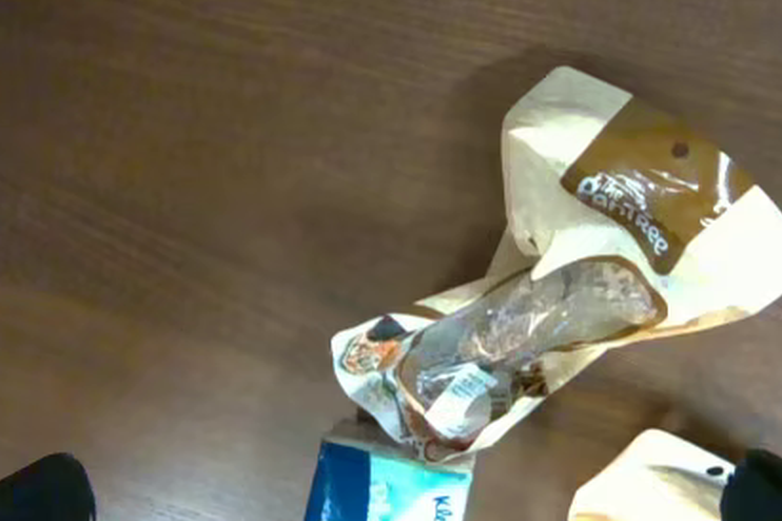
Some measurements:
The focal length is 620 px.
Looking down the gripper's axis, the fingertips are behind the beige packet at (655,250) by 19.4 cm.
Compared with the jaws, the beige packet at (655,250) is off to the right.
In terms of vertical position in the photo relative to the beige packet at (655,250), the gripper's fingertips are further down.
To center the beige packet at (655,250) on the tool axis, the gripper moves 10.9 cm right and 4.7 cm down.
